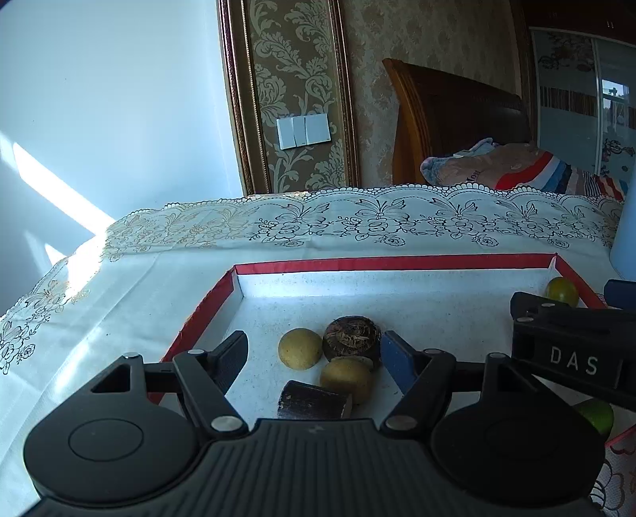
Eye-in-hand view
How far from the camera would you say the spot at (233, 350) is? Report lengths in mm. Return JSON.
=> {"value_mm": 123}
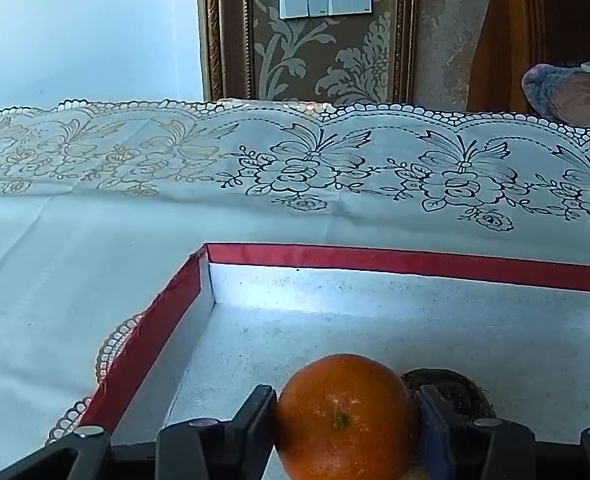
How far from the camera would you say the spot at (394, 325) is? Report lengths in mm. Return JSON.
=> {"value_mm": 241}
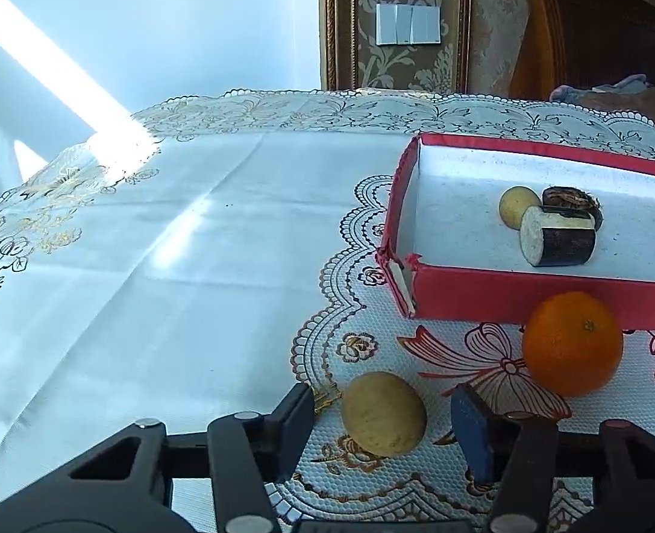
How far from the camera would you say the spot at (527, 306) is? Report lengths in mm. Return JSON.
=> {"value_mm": 189}
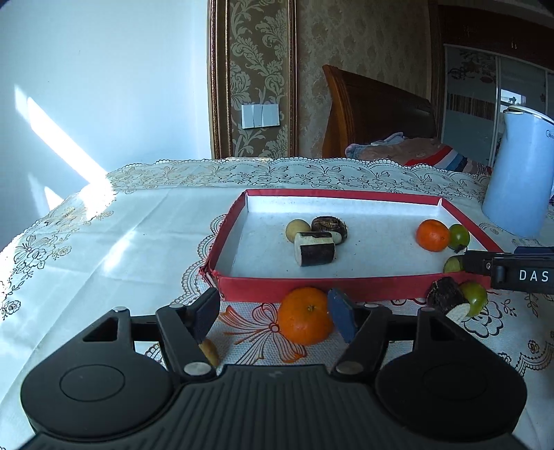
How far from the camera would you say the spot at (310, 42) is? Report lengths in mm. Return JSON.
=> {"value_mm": 992}
